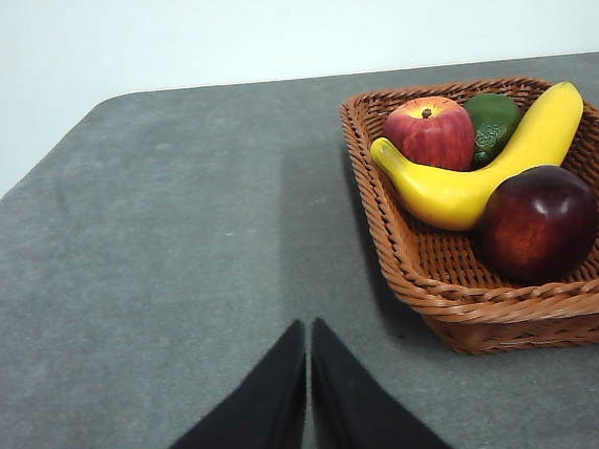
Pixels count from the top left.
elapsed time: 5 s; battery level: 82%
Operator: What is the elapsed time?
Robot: 5 s
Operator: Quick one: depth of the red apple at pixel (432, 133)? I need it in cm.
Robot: Approx. 33.3 centimetres
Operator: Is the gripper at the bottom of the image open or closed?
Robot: Closed
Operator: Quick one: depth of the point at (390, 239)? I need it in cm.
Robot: Approx. 24.9 centimetres
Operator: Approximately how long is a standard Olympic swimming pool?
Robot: A standard Olympic swimming pool is 50 metres long.
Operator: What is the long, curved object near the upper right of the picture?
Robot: A yellow banana
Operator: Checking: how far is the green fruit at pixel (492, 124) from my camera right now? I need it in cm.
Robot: Approx. 37.6 centimetres
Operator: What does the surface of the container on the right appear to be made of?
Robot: It appears to be made of woven wicker.
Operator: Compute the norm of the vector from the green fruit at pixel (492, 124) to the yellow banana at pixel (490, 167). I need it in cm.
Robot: Approx. 7.2 centimetres
